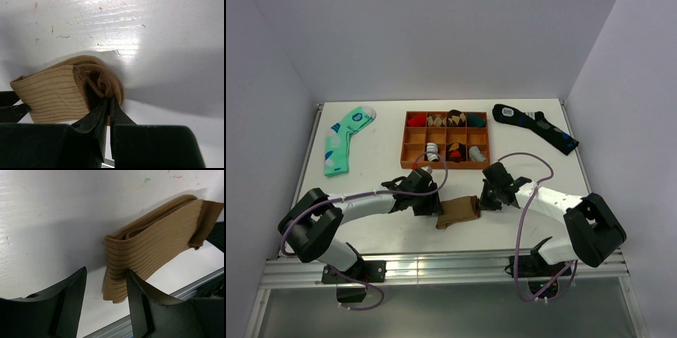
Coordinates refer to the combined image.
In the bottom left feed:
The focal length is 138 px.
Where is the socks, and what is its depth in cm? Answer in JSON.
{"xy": [154, 254], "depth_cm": 16.5}
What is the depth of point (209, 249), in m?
0.27
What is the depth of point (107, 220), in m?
0.14
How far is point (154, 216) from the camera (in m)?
0.16
